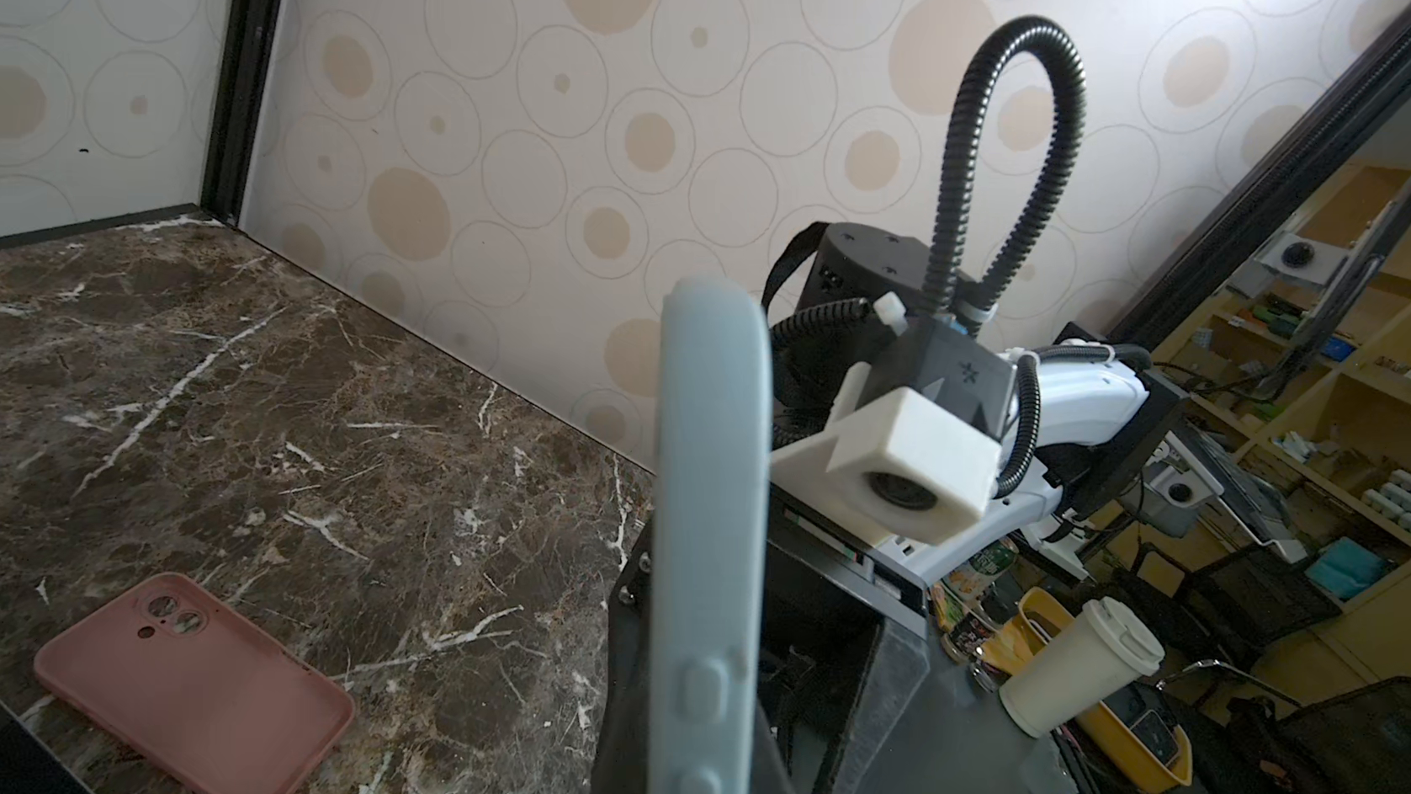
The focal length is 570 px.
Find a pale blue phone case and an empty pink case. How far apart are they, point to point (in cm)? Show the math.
Pale blue phone case: at (707, 589), depth ≈ 5.4 cm
Empty pink case: at (199, 695), depth ≈ 32.6 cm
Difference in the image plane ≈ 31.8 cm
Depth difference = 32.6 − 5.4 = 27.2 cm
Total distance = √(difference in the image plane² + depth difference²) = √(31.8² + 27.2²) = 41.8 cm
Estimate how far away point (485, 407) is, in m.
0.65
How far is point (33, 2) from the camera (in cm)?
45.6
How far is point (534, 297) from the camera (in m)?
0.73
